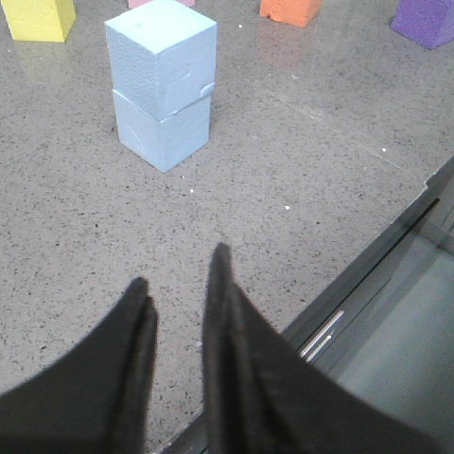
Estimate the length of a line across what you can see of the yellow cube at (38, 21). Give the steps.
True size: about 7.6 cm
Opposite edges: (8, 21), (74, 21)
Size in the image = 74 - 8 = 66 px
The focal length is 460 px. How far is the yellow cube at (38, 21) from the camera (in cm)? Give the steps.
Depth = focal length * true size / size in the image = 460 * 7.6 / 66 = 53.0 cm
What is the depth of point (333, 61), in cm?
52.0
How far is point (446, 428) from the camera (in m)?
1.06
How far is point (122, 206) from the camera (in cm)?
38.3
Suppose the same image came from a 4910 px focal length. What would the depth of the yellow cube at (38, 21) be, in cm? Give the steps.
Depth = focal length * true size / size in the image = 4910 * 7.6 / 66 = 565.4 cm
